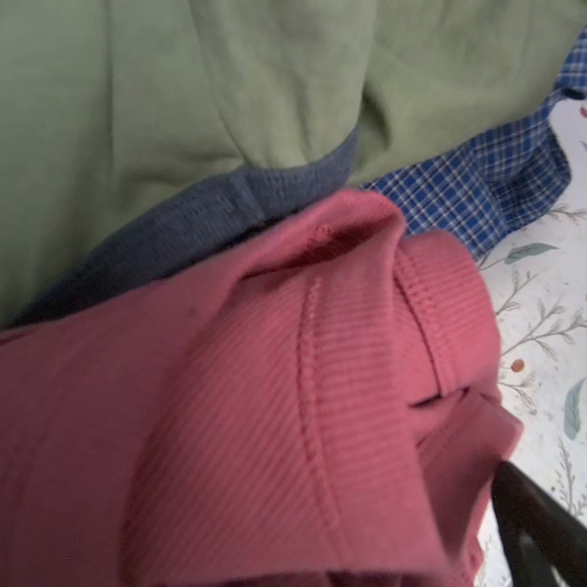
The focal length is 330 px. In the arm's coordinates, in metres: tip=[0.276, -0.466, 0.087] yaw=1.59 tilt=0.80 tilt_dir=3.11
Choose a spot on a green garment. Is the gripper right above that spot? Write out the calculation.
Green garment: at (41, 115)
Going straight down, the gripper lands at: (316, 456)
Error right in the image ≈ -0.064 m
Error up in the image ≈ 0.075 m
Image right, in the arm's axes = (cos(yaw), sin(yaw)) = (cos(1.59), sin(1.59)) = (-0.019, 1.000)
Image up, in the arm's axes = (-sin(yaw), cos(yaw)) = (-1.000, -0.019)
Move = error right × image right + error up × image up = -0.064 × (-0.019, 1.000) + 0.075 × (-1.000, -0.019) = (-0.074, -0.065) m
Target = tip + move = (0.276, -0.466) + (-0.074, -0.065) = (0.202, -0.531) m
Distance to move = √((-0.074)² + (-0.065)²) = 0.098 m
Lined up (within 0.02 m)? 0.098 ≥ 0.02, so no
